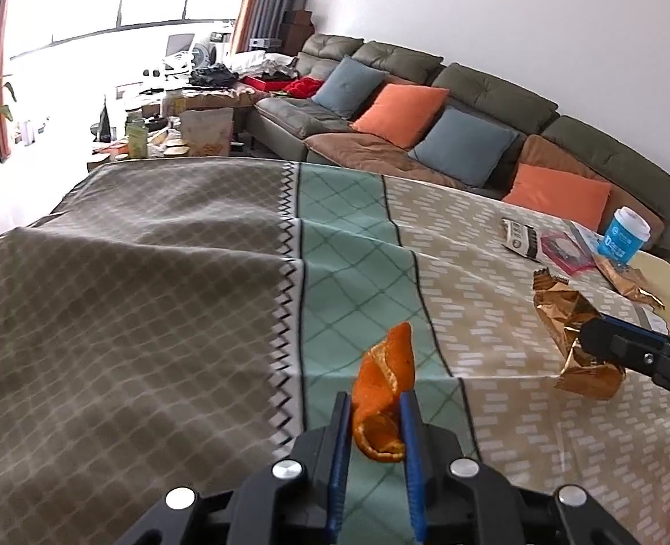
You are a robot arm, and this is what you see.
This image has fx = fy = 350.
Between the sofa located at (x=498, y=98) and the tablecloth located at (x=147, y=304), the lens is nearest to the tablecloth.
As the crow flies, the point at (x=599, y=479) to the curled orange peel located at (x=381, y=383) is 16 centimeters.
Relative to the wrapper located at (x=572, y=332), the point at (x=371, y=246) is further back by 10 centimeters.
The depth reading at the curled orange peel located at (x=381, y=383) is 13 centimeters.
